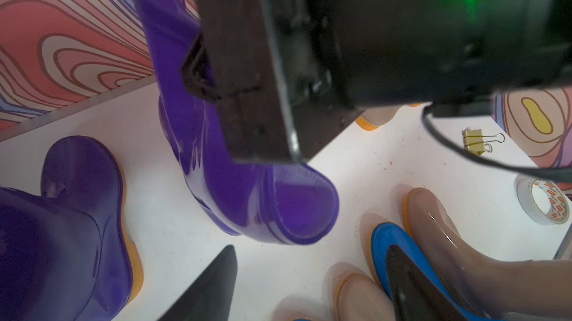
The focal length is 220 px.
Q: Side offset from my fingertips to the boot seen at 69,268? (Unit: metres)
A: For the boot seen at 69,268: 0.220 m to the left.
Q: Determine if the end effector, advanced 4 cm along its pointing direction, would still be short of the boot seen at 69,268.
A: yes
